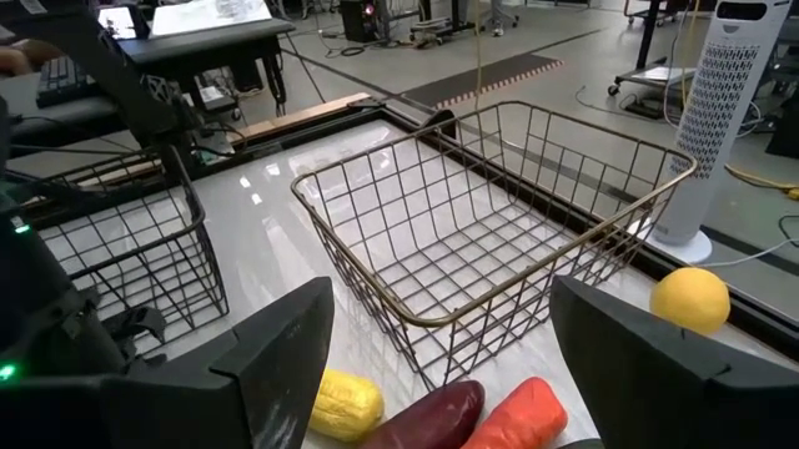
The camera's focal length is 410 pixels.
Should the gripper go up or down in the onboard camera view so it's aimed squarely at the lemon at x=689, y=301? Down.
What's the left-right separation from the fingertips to the lemon at x=689, y=301? 21.6 cm right.
What is the distance between the camera and the dark red pepper at x=433, y=424? 27.7 cm.
Along the gripper frame's vertical axis, how far is the dark red pepper at x=433, y=424 from where the gripper points? 16.9 cm down.
